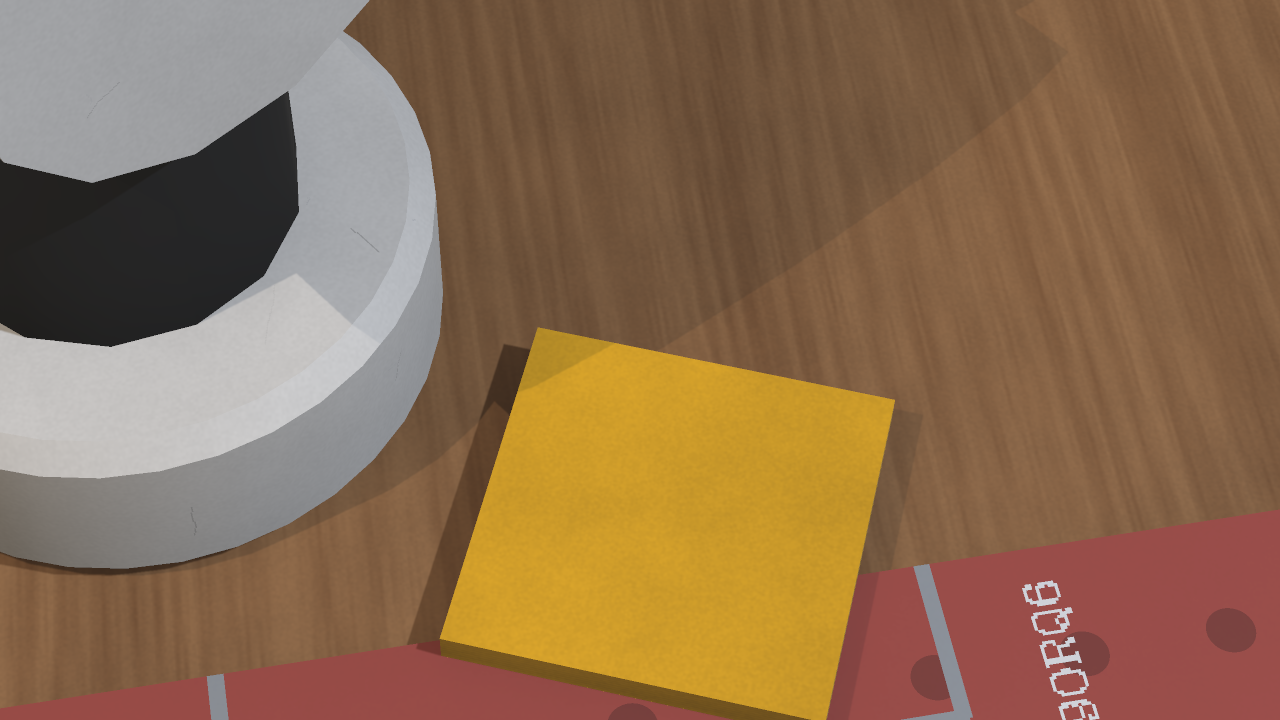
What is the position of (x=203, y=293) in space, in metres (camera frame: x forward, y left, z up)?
(0.405, 0.067, 0.010)

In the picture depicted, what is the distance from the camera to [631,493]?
42.4 centimetres

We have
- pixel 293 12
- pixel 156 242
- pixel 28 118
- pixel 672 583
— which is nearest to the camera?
pixel 28 118

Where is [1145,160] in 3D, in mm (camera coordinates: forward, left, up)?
(476, -91, 36)

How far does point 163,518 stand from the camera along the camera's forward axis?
0.409 m

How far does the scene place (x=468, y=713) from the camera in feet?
1.337

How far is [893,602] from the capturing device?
420mm

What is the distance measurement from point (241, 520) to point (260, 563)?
0.011m

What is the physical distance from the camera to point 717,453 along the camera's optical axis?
0.429 m

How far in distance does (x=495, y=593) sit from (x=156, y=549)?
0.177ft

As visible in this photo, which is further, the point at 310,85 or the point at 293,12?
the point at 310,85

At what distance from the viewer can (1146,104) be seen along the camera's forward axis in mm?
483

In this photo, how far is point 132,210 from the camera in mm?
382

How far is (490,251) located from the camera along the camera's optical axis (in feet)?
1.514

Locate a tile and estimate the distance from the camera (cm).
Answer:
[671,531], 42.0 cm

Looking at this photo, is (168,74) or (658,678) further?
(658,678)

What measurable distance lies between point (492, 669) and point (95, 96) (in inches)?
4.78
